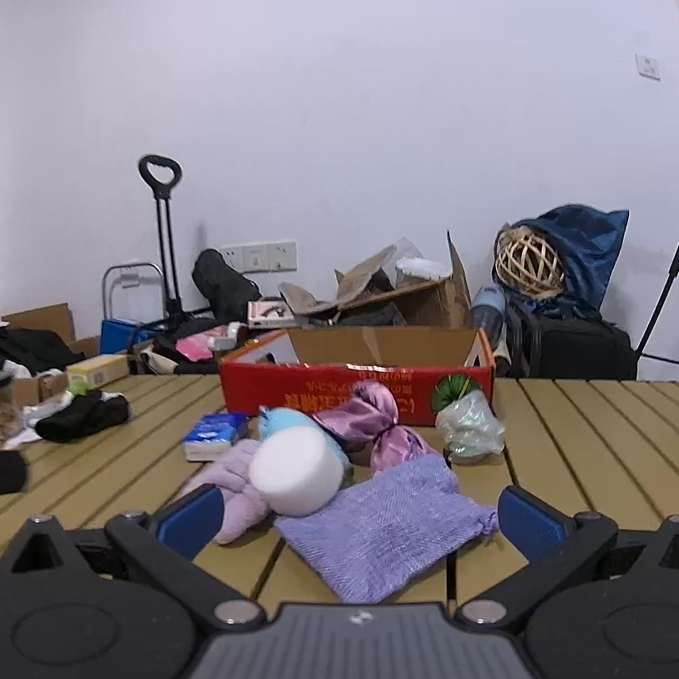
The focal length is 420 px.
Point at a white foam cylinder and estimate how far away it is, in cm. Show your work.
Position in the image: (297, 470)
Edge pixels: (263, 496), (334, 442)
Span in the image = √((334 - 263)² + (496 - 442)²) = 89 px
Actual span ≈ 6.1 cm
Depth = focal length · actual span / span in the image = 420 · 6.1 / 89 = 28.8 cm
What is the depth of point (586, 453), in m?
0.390
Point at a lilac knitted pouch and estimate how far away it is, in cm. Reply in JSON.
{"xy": [390, 526], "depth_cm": 25.1}
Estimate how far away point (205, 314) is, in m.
1.209
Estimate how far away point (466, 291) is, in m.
0.933
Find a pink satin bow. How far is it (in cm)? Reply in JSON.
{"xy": [373, 425], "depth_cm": 36.8}
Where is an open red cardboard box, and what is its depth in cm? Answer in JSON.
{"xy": [261, 388], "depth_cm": 50.8}
